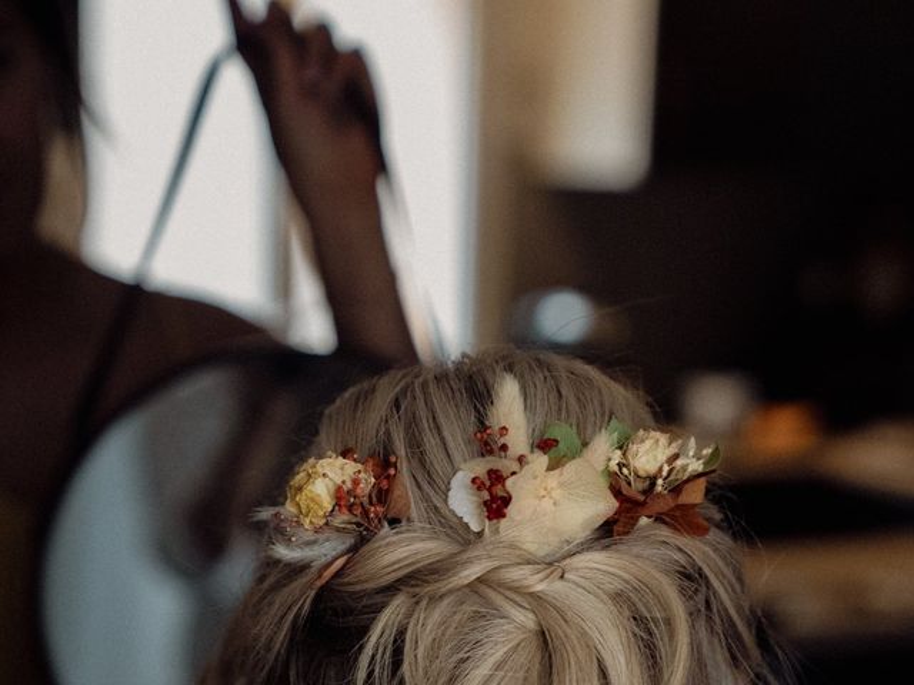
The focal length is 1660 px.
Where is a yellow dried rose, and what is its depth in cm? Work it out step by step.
Location: (323, 487)
Edge pixels: (292, 510), (357, 463)
Size in pixels = sqrt((357 - 292)**2 + (510 - 463)**2) = 80 px
True size ~ 3.4 cm
Depth = focal length * true size / size in pixels = 1660 * 3.4 / 80 = 70.5 cm
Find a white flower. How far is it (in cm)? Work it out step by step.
Location: (556, 504)
Edge pixels: (500, 525), (606, 485)
Size in pixels = sqrt((606 - 500)**2 + (525 - 485)**2) = 113 px
True size ~ 4.7 cm
Depth = focal length * true size / size in pixels = 1660 * 4.7 / 113 = 69.0 cm
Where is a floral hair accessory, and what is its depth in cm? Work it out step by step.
Location: (576, 478)
Edge pixels: (456, 475), (701, 484)
Size in pixels = sqrt((701 - 456)**2 + (484 - 475)**2) = 245 px
True size ~ 10.4 cm
Depth = focal length * true size / size in pixels = 1660 * 10.4 / 245 = 70.5 cm
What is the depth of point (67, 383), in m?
1.023
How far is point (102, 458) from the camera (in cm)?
101.6
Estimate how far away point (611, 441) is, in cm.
72.0
